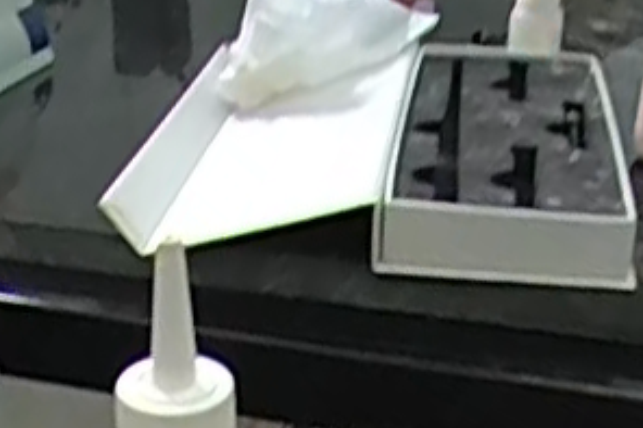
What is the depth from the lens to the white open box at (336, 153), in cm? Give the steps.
Opposite edges: (99, 199), (635, 232)
Actual size across the view ≈ 22.6 cm
Size in the image = √((635 - 99)² + (232 - 199)²) = 537 px
Focal length ≈ 1230 px
Distance = focal length · actual size / size in the image = 1230 · 22.6 / 537 = 51.8 cm
